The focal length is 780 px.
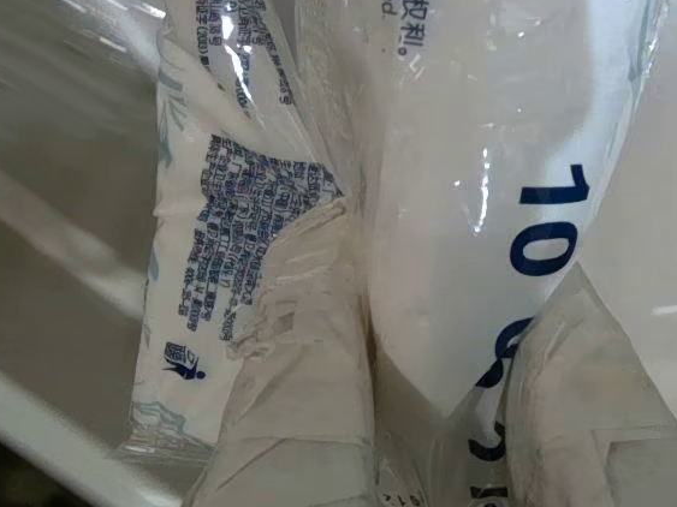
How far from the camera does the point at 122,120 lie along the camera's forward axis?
34.4 cm

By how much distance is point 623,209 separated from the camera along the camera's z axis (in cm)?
36.3

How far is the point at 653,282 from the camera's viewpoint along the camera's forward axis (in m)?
0.373

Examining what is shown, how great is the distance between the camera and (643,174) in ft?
1.161

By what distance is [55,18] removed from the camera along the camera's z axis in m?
0.339
